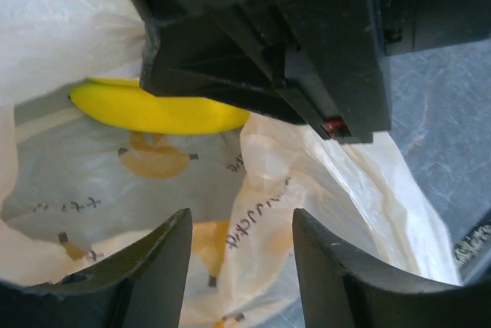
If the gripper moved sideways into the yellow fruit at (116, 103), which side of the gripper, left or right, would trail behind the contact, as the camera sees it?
Right

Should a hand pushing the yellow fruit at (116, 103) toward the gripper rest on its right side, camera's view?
No

